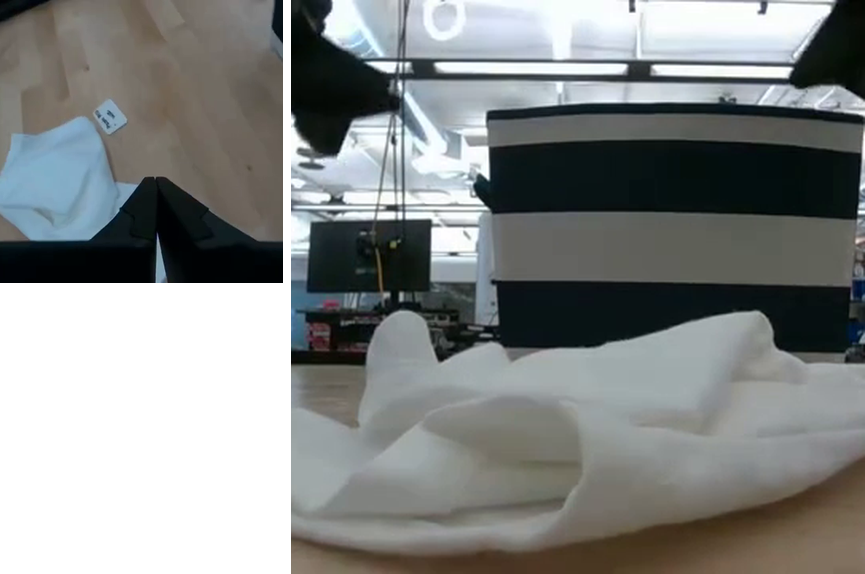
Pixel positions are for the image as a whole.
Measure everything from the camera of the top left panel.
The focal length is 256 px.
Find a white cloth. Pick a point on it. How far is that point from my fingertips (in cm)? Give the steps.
Where the fingertips would meet: at (156, 187), depth ≈ 10.9 cm
White cloth: at (54, 177), depth ≈ 31.6 cm
Forward = object depth - fingertip depth = 31.6 - 10.9 = 20.7 cm
Right of the fingertips ≈ -10.6 cm
Down from the fingertips ≈ 2.3 cm
Straight-line distance = √(forward² + right² + down²) = √(20.7² + (-10.6)² + 2.3²) = 23.4 cm
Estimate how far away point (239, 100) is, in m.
0.336
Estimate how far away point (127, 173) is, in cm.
32.8
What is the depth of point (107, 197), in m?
0.300
